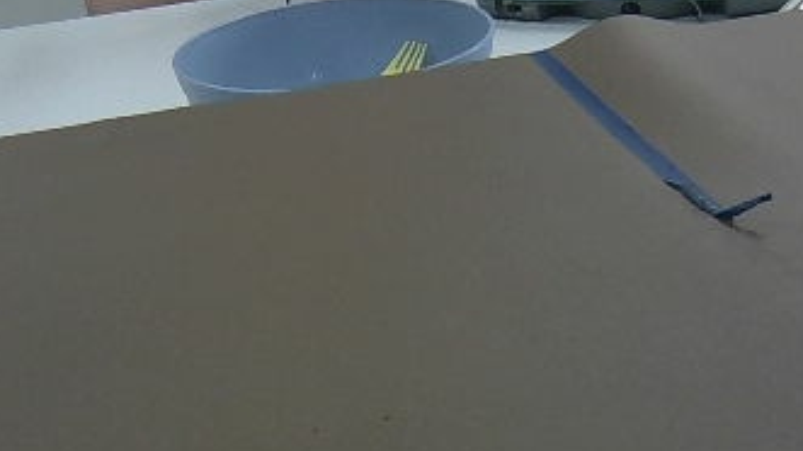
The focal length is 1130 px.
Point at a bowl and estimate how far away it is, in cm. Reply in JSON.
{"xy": [319, 42], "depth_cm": 76.5}
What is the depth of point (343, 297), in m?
0.40
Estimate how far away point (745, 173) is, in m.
0.46
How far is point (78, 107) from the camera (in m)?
0.93
